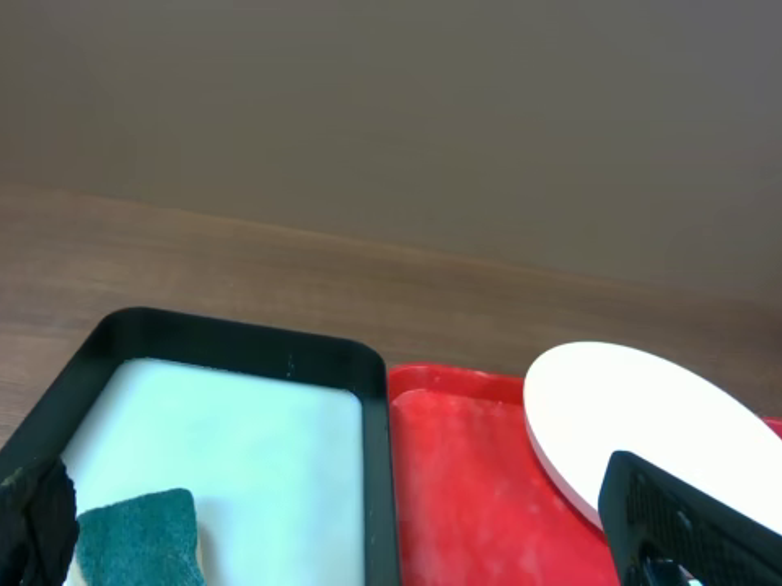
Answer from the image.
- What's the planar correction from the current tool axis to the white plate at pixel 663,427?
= Right by 9.5 inches; down by 7.3 inches
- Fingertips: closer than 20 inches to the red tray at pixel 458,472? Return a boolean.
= True
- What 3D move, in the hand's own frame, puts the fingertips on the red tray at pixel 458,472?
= Right by 3.0 inches; down by 6.8 inches; forward by 6.9 inches
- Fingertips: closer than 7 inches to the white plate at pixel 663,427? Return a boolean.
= False
